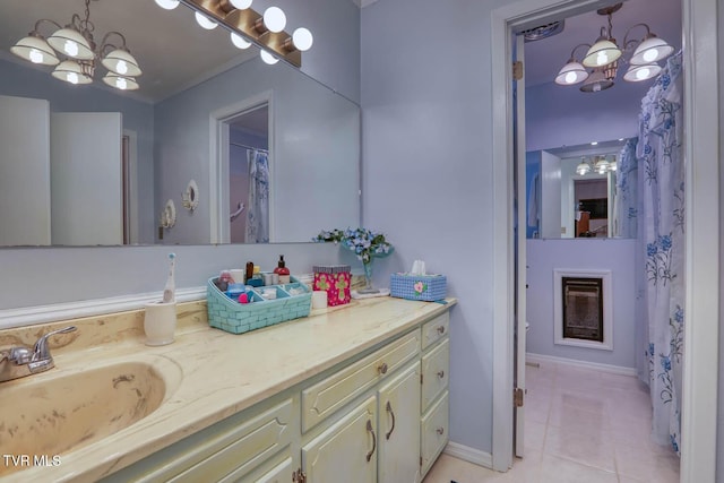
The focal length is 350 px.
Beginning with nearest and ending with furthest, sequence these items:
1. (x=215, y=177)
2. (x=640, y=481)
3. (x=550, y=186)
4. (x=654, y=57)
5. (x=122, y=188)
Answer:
(x=122, y=188) < (x=215, y=177) < (x=640, y=481) < (x=654, y=57) < (x=550, y=186)

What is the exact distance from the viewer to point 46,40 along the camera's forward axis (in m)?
0.92

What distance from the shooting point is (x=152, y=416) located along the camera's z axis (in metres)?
0.60

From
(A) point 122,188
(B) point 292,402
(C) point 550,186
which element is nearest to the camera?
(B) point 292,402

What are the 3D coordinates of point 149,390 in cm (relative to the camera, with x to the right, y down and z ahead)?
(-51, 36, 82)

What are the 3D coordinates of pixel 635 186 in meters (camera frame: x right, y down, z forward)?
(2.18, -0.44, 2.75)

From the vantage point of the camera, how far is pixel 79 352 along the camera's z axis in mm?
915

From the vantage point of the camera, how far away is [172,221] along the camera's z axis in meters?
1.21

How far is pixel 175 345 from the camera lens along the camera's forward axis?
99 cm

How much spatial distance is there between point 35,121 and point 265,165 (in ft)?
2.57

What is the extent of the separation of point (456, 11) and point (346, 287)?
4.99 feet

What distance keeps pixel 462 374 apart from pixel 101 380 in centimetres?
151

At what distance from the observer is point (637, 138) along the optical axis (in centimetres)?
276

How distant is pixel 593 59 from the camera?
88.7 inches

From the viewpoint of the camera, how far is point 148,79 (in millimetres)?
1145

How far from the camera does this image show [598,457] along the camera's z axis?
1.77 metres

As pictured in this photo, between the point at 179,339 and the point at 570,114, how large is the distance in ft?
11.3

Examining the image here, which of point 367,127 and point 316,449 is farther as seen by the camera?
point 367,127

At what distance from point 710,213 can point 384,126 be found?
1.48 m

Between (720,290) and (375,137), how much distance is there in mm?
1650

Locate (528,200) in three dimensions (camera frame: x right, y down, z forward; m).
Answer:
(1.57, -0.38, 3.25)

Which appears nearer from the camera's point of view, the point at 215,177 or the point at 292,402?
the point at 292,402
